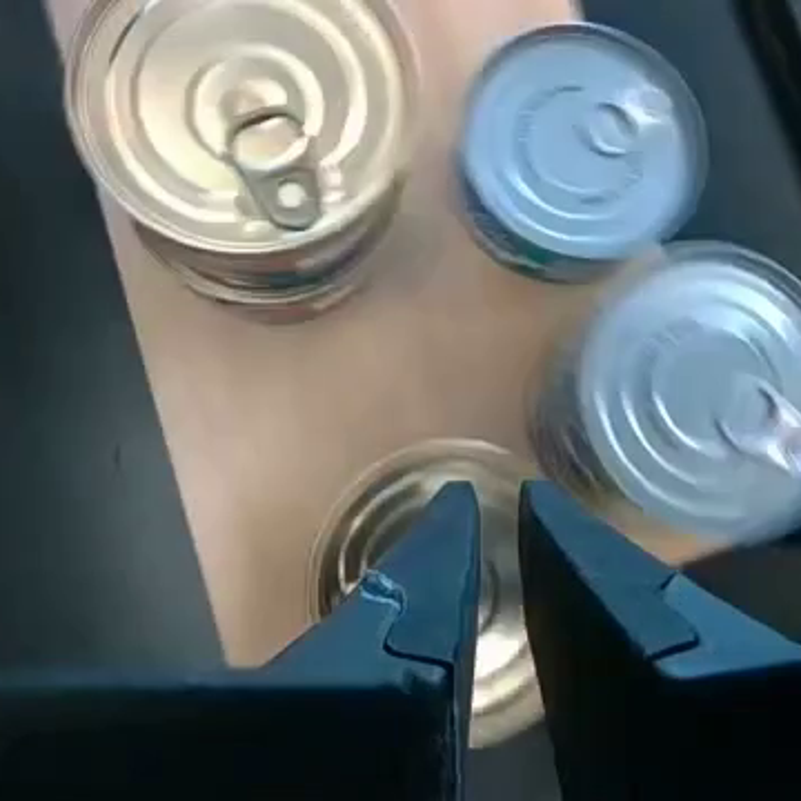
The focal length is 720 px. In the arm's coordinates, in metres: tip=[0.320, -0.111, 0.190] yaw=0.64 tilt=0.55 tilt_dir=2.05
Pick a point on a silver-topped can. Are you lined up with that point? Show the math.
Silver-topped can: at (241, 99)
Where the gripper would land: (425, 533)
Error right in the picture ≈ -0.058 m
Error up in the picture ≈ 0.110 m
Picture right, in the arm's axes = (cos(yaw), sin(yaw)) = (cos(0.64), sin(0.64)) = (0.802, 0.597)
Picture up, in the arm's axes = (-sin(yaw), cos(yaw)) = (-0.597, 0.802)
Move = error right × picture right + error up × picture up = -0.058 × (0.802, 0.597) + 0.110 × (-0.597, 0.802) = (-0.112, 0.054) m
Target = tip + move = (0.320, -0.111) + (-0.112, 0.054) = (0.208, -0.057) m
Length of the move = √((-0.112)² + 0.054²) = 0.124 m
Lined up (within 0.02 m)? 0.124 ≥ 0.02, so no
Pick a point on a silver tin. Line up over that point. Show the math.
Silver tin: at (584, 156)
Where the gripper would land: (425, 533)
Error right in the picture ≈ 0.052 m
Error up in the picture ≈ 0.133 m
Picture right, in the arm's axes = (cos(yaw), sin(yaw)) = (cos(0.64), sin(0.64)) = (0.802, 0.597)
Picture up, in the arm's axes = (-sin(yaw), cos(yaw)) = (-0.597, 0.802)
Move = error right × picture right + error up × picture up = 0.052 × (0.802, 0.597) + 0.133 × (-0.597, 0.802) = (-0.038, 0.138) m
Target = tip + move = (0.320, -0.111) + (-0.038, 0.138) = (0.282, 0.027) m
Length of the move = √((-0.038)² + 0.138²) = 0.143 m
Lined up to begin with (within 0.02 m)? 0.143 ≥ 0.02, so no
